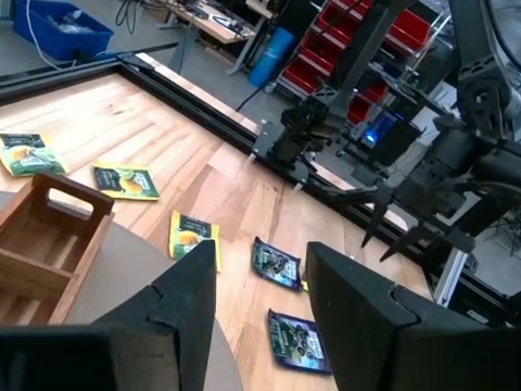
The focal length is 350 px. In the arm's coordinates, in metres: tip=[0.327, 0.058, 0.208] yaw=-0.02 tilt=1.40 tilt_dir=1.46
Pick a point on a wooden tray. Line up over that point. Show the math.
Wooden tray: pixel (10, 255)
Where the gripper would land: below the picture
Error right in the picture ≈ -0.104 m
Error up in the picture ≈ 0.106 m
Picture right, in the arm's axes = (cos(yaw), sin(yaw)) = (cos(-0.02), sin(-0.02)) = (1.000, -0.020)
Picture up, in the arm's axes = (-sin(yaw), cos(yaw)) = (0.020, 1.000)
Move = error right × picture right + error up × picture up = -0.104 × (1.000, -0.020) + 0.106 × (0.020, 1.000) = (-0.102, 0.108) m
Goal = tip + move = (0.327, 0.058) + (-0.102, 0.108) = (0.225, 0.166) m
Length of the move = √((-0.102)² + 0.108²) = 0.149 m
Already lined up (within 0.02 m)? 0.149 ≥ 0.02, so no
